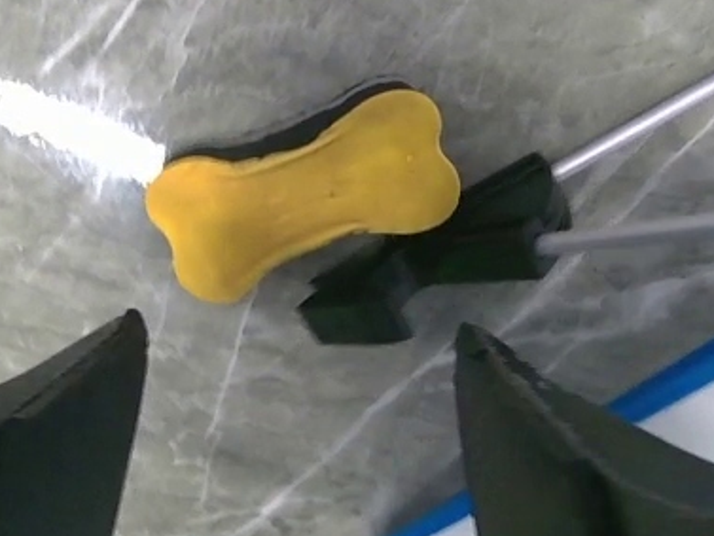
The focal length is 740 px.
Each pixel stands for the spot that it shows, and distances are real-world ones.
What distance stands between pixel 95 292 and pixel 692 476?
16.6 centimetres

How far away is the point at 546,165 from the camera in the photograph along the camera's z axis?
0.607ft

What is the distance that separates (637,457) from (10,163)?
16.7 cm

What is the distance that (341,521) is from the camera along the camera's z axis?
0.24 m

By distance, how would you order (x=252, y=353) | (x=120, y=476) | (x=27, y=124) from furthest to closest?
1. (x=252, y=353)
2. (x=27, y=124)
3. (x=120, y=476)

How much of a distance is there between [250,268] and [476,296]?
0.07 metres

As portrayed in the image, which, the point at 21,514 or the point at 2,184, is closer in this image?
the point at 21,514

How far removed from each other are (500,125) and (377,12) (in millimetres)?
44

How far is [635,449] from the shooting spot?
86 mm

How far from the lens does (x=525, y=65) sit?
0.19 metres

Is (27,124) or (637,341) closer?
(27,124)

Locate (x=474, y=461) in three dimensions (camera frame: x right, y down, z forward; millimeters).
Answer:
(20, 33, 129)

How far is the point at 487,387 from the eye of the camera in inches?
4.66

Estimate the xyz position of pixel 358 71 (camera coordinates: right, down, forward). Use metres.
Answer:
(0.000, -0.050, 0.186)

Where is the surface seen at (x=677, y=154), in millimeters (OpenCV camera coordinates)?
(86, -31, 201)

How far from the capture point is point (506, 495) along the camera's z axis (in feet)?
0.35

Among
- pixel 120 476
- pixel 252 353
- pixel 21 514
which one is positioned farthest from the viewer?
pixel 252 353

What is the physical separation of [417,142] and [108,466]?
99mm

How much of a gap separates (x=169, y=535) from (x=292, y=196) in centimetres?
12.7

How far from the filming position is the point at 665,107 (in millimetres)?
196

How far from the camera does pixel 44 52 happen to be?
17.8 cm

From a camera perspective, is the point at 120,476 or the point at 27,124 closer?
the point at 120,476

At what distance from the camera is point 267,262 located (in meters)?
0.18
